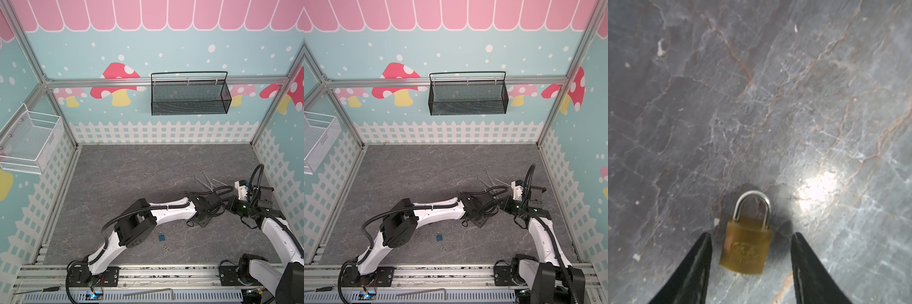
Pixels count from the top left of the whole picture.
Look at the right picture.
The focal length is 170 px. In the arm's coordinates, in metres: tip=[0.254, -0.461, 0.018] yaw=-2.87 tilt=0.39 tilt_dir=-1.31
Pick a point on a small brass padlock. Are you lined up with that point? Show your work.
Small brass padlock: pixel (747, 250)
Spot straight below the gripper: (748, 244)
Offset right in the image: about -0.001 m
Offset up in the image: about 0.001 m
Image right, in the arm's axes = (cos(yaw), sin(yaw)) = (cos(-2.87), sin(-2.87)) = (-0.963, -0.268)
Image up, in the arm's axes = (-sin(yaw), cos(yaw)) = (0.268, -0.963)
Move = offset right * image right + offset up * image up = -0.001 * (-0.963, -0.268) + 0.001 * (0.268, -0.963) = (0.001, -0.001) m
Goal = tip + move = (0.254, -0.461) + (0.001, -0.001) = (0.255, -0.462) m
Distance to move = sqrt(0.001^2 + (-0.001)^2) = 0.001 m
Lined up (within 0.02 m)? 0.001 < 0.02, so yes
